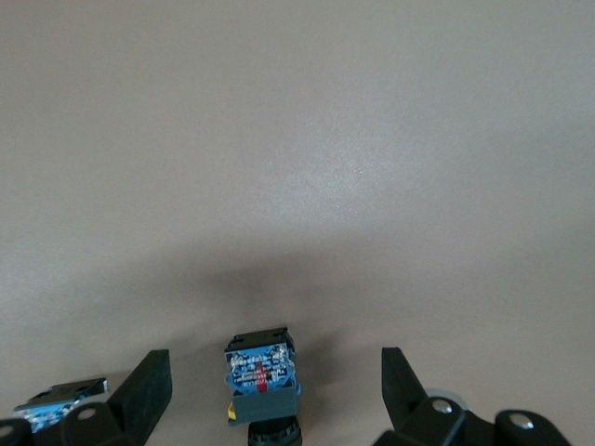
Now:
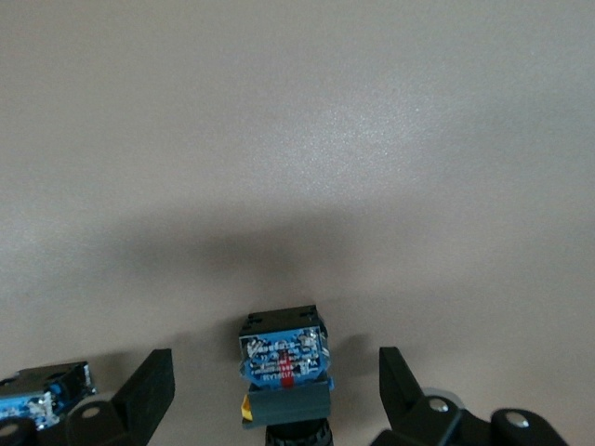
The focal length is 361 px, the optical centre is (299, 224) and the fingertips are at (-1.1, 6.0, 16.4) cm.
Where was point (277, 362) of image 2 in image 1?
[254, 372]
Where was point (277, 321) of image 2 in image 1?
[255, 340]
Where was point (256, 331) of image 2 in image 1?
[237, 348]
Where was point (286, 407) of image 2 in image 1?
[262, 408]
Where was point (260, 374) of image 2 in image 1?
[241, 382]
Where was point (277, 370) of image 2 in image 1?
[254, 378]
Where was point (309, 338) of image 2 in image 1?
[278, 352]
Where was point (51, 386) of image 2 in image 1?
[79, 396]
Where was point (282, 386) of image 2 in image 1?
[258, 390]
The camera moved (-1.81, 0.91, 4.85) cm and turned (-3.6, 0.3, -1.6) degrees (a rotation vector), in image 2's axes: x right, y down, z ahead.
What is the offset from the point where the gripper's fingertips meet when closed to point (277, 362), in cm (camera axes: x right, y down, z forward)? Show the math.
In image 1: (254, 372)
Lens distortion: small
Corrected for the turn = (254, 372) rotated by (3.6, -0.3, 1.6) degrees = (249, 345)
Shift in x = 249 - 277 = -28 px
Pixels from centre = 249 - 299 = -50 px
Depth = (focal length * move right - pixels from centre * move ahead) / shift = (361 * (-1.81) - (-50) * 4.85) / (-28) = (-653.41 - (-242.5)) / (-28) = -410.91 / (-28) = 14.7 cm
Right of the camera = (x - centre x) * depth / focal length = (277 - 299) * 14.7 / 361 = -0.9 cm
Down from the camera = (y - centre y) * depth / focal length = (362 - 224) * 14.7 / 361 = 5.6 cm
From the fingertips = (right, down, depth) - fingertips = (-0.9, 5.6, 14.7) - (-1.1, 6.0, 16.4) = (0.2, -0.4, -1.7) cm
Between the fingers? yes
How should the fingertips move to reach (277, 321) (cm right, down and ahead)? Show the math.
In image 1: (255, 340)
Lens distortion: small
Corrected for the turn = (255, 340) rotated by (3.6, -0.3, 1.6) degrees = (251, 314)
Shift in x = 251 - 277 = -26 px
Pixels from centre = 251 - 299 = -48 px
Depth = (focal length * move right - pixels from centre * move ahead) / shift = (361 * (-1.81) - (-48) * 4.85) / (-26) = (-653.41 - (-232.8)) / (-26) = -420.61 / (-26) = 16.2 cm
Right of the camera = (x - centre x) * depth / focal length = (277 - 299) * 16.2 / 361 = -1.0 cm
Down from the camera = (y - centre y) * depth / focal length = (321 - 224) * 16.2 / 361 = 4.4 cm
From the fingertips = (right, down, depth) - fingertips = (-1.0, 4.4, 16.2) - (-1.1, 6.0, 16.4) = (0.1, -1.6, -0.2) cm
Between the fingers? maybe
